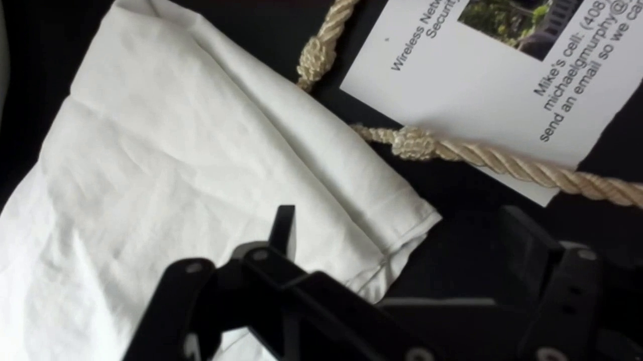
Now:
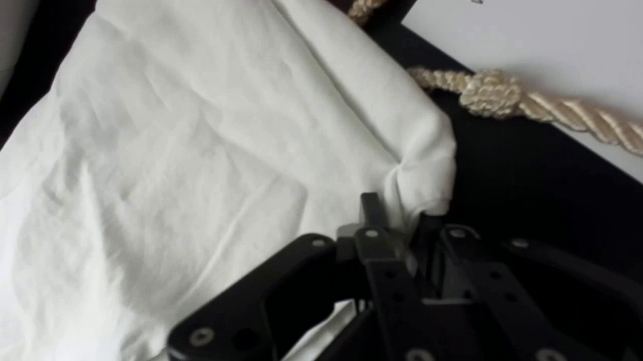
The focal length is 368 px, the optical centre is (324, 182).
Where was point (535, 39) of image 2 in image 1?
[442, 97]
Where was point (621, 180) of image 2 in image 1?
[515, 199]
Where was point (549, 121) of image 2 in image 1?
[459, 160]
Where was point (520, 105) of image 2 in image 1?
[436, 151]
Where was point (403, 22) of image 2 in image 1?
[340, 87]
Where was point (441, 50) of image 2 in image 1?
[373, 108]
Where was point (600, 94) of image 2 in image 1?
[492, 136]
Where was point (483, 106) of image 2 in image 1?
[409, 155]
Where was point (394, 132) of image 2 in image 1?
[344, 181]
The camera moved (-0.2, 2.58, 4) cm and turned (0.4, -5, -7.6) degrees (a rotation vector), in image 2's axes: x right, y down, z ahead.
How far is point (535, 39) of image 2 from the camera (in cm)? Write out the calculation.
In image 1: (442, 97)
Lens distortion: small
With the camera's turn undone = (442, 97) rotated by (-0.4, 5, 7.6) degrees = (489, 116)
Parallax in y = 116 - 39 = 77 px
Pixels from centre = 116 - 182 = -66 px
Depth = (focal length * move down - pixels from centre * move ahead) / parallax = (368 * 2.58 - (-66) * 4) / 77 = (949.44 - (-264)) / 77 = 1213.44 / 77 = 15.8 cm
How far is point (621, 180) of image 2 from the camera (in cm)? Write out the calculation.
In image 1: (515, 199)
Lens distortion: small
With the camera's turn undone = (515, 199) rotated by (-0.4, 5, 7.6) degrees = (553, 231)
Parallax in x = 553 - 621 = -68 px
Pixels from centre = 553 - 324 = 229 px
Depth = (focal length * move right - pixels from centre * move ahead) / parallax = (368 * (-0.2) - 229 * 4) / (-68) = (-73.6 - 916) / (-68) = -989.6 / (-68) = 14.6 cm
